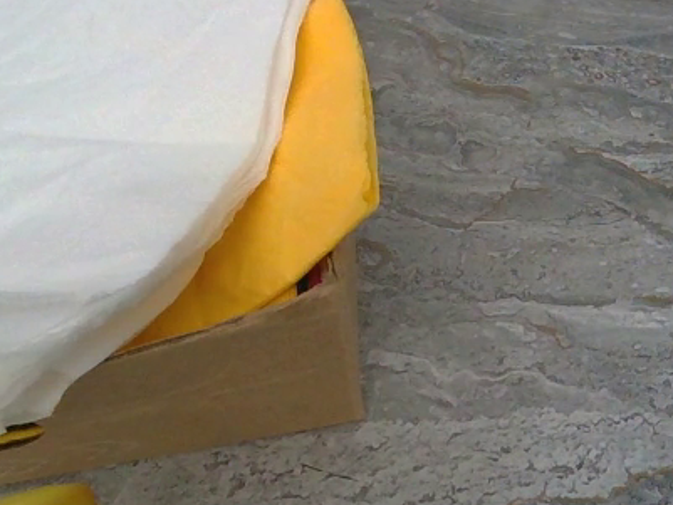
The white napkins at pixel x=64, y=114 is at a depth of 17.1 centimeters.
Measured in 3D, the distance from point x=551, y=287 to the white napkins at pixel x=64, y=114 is 13.6 centimeters.
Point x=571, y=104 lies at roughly 23.4 centimeters from the camera.
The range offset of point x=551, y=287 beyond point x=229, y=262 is 4.9 centimeters.
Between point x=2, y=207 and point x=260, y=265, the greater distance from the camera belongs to point x=2, y=207.
